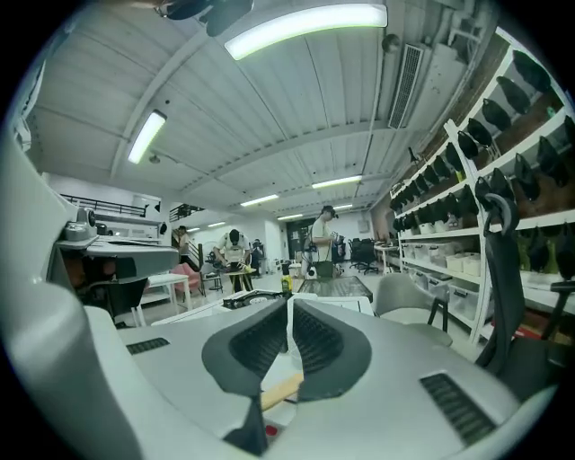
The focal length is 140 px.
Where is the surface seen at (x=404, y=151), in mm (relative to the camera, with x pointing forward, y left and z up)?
(2397, -2793, 1954)

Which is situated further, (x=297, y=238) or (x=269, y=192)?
(x=297, y=238)

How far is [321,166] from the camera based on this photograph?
3193 millimetres

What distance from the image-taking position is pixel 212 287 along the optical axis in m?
3.807

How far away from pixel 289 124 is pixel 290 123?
0.025 meters

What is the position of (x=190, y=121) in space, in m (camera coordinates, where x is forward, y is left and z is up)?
(1.402, 1.476, 1.638)

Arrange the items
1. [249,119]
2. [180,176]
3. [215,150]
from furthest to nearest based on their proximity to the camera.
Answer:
1. [180,176]
2. [215,150]
3. [249,119]

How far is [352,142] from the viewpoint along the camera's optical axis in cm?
230.9

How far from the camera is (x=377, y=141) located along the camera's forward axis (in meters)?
2.228

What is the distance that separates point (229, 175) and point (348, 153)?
2883 mm

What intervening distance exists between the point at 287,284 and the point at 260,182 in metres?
3.606

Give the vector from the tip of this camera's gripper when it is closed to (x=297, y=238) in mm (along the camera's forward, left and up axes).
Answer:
(5576, -360, -229)

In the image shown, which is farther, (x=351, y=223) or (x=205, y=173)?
(x=351, y=223)

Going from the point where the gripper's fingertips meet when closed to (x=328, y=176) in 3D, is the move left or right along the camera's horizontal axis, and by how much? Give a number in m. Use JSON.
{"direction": "right", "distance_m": 1.138}

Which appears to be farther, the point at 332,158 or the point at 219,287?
the point at 219,287

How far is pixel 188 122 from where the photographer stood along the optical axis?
4.605ft

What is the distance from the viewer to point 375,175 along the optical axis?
3.528 metres

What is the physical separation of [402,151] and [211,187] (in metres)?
5.148

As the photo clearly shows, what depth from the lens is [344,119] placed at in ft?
5.692

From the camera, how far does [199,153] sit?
2.132 m

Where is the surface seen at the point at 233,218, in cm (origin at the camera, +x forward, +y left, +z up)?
(549.4, 239.4, 55.8)

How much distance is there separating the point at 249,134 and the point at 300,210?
12.689ft

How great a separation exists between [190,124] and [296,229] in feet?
16.085

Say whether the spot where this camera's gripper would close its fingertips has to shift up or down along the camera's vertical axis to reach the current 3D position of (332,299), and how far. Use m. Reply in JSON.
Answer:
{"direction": "down", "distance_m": 0.297}

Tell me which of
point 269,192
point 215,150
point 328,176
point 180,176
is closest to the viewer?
point 215,150

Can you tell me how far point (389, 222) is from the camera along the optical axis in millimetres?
3504

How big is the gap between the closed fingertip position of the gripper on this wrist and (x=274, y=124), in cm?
248.6
